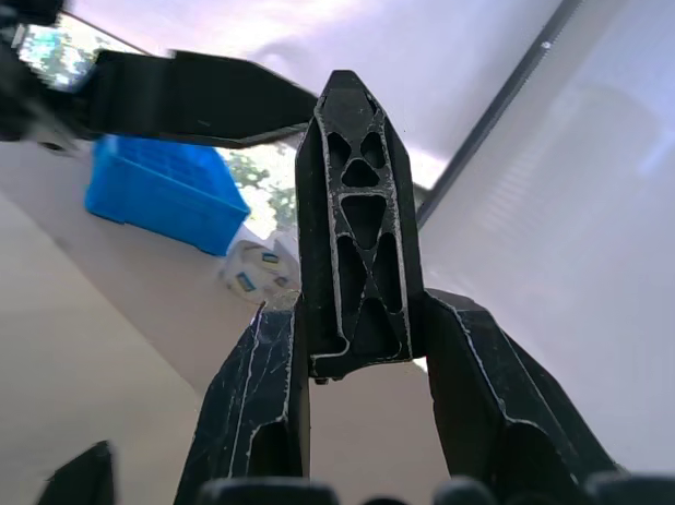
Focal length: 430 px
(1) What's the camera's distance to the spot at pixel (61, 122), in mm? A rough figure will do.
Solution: 123
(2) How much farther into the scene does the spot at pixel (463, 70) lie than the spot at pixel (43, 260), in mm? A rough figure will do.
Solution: 483
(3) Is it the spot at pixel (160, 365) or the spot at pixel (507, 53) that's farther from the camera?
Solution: spot at pixel (507, 53)
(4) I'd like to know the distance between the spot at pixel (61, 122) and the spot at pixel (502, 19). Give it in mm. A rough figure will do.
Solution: 893
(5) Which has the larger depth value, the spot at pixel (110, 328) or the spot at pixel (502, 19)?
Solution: spot at pixel (502, 19)
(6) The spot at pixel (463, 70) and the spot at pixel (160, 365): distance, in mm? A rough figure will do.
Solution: 796
